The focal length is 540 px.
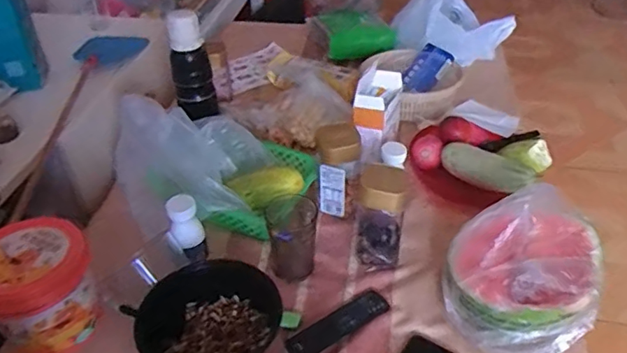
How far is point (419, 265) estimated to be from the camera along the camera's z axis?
0.777 meters

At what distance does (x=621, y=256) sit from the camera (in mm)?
1397

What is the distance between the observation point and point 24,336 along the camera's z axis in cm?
63.1

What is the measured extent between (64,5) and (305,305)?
985 mm

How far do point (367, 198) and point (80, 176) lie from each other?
61.4 centimetres

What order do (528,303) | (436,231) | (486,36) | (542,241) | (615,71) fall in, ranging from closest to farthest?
(528,303) → (542,241) → (436,231) → (486,36) → (615,71)

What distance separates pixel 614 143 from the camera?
1.743 metres

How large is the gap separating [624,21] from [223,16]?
188.1 cm

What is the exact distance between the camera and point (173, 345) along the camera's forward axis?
651 mm

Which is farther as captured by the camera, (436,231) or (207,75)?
(207,75)

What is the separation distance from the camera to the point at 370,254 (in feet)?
2.497

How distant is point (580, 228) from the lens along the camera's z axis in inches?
25.14

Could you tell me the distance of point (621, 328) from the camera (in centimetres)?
114.9

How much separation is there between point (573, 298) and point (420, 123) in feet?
1.705

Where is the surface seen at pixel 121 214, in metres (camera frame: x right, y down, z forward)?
(-0.292, 0.058, 0.828)

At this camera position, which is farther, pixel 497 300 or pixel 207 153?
pixel 207 153

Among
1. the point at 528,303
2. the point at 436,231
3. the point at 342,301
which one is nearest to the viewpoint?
the point at 528,303

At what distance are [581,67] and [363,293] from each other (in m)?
1.828

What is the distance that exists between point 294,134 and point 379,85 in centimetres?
19.3

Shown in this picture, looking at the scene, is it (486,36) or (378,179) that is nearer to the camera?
(378,179)

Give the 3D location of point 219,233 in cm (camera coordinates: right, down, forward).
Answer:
(-14.6, 8.8, 83.6)

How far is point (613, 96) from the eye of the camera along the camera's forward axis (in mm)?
1963

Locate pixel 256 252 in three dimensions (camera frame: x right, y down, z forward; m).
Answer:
(-0.086, 0.115, 0.811)
